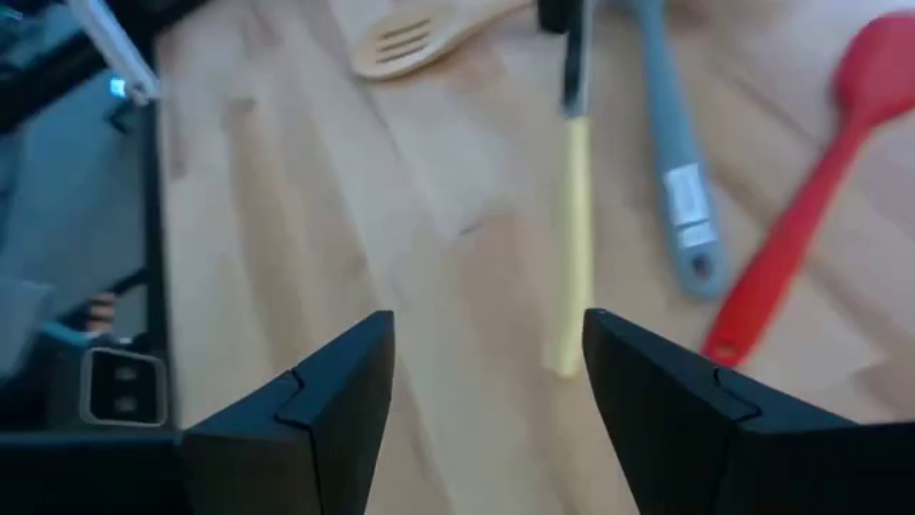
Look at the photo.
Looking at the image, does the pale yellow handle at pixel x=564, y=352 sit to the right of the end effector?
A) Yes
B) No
A)
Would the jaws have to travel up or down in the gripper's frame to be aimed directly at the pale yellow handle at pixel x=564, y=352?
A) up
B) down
B)
